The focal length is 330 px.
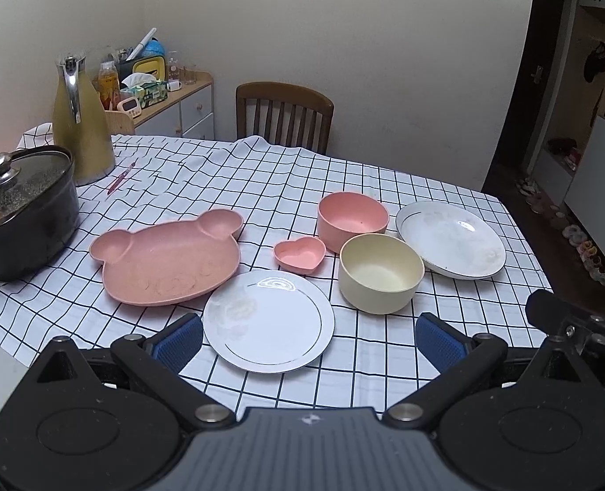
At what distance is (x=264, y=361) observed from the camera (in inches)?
13.73

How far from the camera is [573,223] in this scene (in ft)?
6.42

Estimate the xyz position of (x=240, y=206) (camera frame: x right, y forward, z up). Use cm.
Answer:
(-11.2, 58.6, 7.1)

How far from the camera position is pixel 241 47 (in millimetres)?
1183

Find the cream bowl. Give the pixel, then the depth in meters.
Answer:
(380, 274), 0.473 meters

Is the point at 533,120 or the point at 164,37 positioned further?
the point at 533,120

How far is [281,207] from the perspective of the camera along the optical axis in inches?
23.35

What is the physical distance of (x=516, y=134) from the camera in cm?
255.6

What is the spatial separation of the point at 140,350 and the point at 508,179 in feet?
10.58

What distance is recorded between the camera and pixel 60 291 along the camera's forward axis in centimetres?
38.7

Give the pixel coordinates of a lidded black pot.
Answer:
[13, 217]

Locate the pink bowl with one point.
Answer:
[351,221]

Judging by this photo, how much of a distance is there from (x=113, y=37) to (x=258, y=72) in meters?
0.64

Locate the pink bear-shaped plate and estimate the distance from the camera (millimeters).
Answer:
(168,261), 456 millimeters

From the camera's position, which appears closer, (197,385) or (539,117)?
(197,385)

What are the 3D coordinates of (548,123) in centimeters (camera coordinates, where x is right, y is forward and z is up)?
(225.3, 224.9, 110.5)

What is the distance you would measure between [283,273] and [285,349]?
117 millimetres

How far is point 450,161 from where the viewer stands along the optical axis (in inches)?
53.09

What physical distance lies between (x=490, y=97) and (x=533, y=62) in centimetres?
191.1

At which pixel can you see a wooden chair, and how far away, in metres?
[285,115], 1.326 metres

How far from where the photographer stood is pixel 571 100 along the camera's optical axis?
2.03 m

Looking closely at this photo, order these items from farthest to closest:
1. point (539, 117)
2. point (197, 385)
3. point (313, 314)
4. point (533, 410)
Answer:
point (539, 117) > point (313, 314) > point (197, 385) > point (533, 410)

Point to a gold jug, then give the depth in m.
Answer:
(80, 128), 0.541 m
